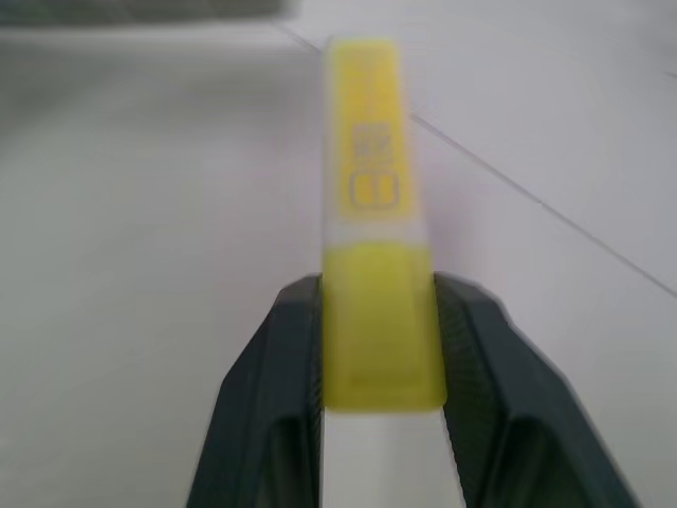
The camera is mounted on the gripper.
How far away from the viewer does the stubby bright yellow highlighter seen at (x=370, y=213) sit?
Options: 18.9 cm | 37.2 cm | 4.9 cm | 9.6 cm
9.6 cm
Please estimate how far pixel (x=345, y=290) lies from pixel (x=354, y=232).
1.4 cm
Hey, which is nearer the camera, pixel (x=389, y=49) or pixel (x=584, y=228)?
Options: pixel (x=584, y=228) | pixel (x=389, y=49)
pixel (x=389, y=49)
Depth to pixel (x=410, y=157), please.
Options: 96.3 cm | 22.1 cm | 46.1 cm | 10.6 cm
10.6 cm
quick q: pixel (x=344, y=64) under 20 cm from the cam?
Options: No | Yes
Yes
